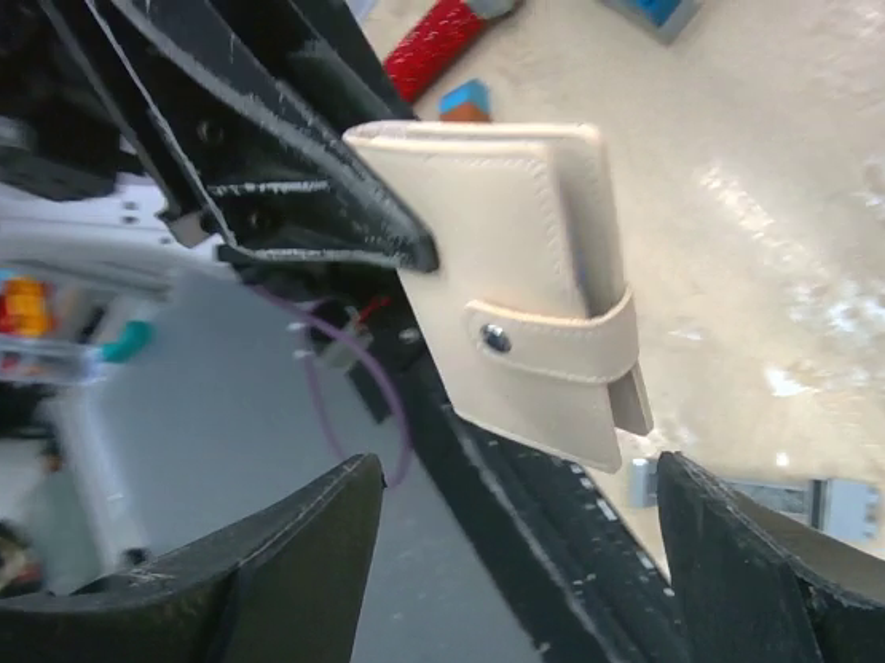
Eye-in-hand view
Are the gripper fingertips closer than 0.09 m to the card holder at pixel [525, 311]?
Yes.

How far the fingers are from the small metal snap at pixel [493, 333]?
4.4 cm.

